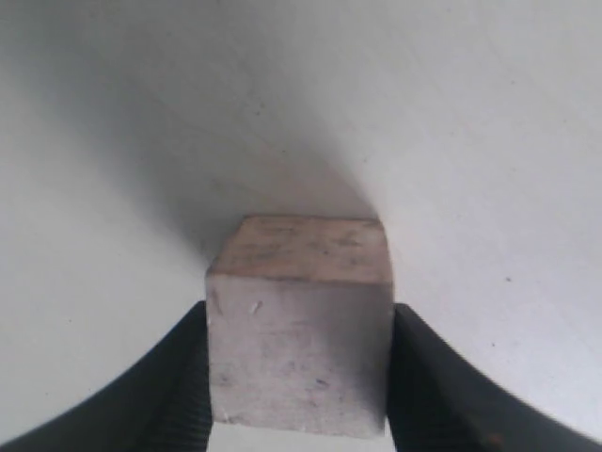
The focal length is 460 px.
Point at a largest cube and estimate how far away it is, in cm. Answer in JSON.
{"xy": [299, 286], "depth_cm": 9.4}
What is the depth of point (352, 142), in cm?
11.9
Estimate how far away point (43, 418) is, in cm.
16.7
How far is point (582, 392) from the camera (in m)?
0.135
